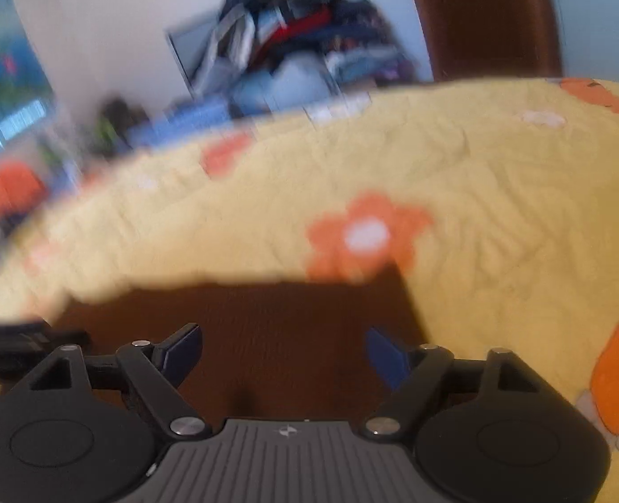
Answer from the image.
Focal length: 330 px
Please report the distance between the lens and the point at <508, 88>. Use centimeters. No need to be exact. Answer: 38 centimeters
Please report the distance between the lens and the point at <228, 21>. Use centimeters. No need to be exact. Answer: 148 centimeters
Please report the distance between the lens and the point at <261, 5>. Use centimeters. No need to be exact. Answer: 144 centimeters
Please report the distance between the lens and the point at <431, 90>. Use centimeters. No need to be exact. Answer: 45 centimeters
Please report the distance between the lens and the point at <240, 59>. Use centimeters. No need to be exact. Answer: 154 centimeters
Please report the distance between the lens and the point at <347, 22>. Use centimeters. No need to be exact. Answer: 158 centimeters
